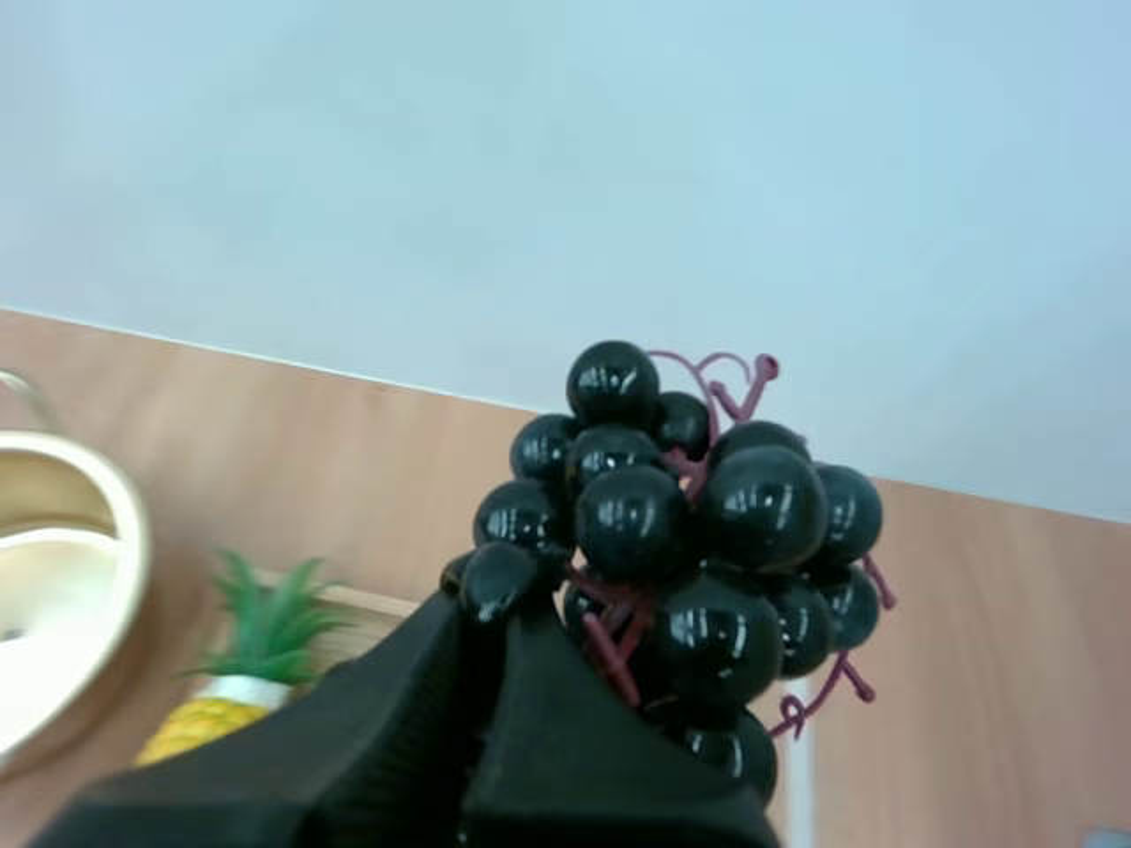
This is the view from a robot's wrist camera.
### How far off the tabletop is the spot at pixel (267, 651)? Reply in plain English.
It's 2.2 inches up.

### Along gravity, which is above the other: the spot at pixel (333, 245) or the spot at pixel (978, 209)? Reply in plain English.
It's the spot at pixel (978, 209).

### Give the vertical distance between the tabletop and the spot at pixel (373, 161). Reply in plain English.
It's 6.8 inches up.

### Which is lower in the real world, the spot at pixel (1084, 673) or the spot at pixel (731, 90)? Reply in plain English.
It's the spot at pixel (1084, 673).

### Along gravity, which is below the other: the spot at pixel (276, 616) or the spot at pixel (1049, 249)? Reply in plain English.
It's the spot at pixel (276, 616).

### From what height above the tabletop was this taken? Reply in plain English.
The camera is at 14.5 inches.

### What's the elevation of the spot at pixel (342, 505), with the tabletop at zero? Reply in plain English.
Its height is 0.0 inches.

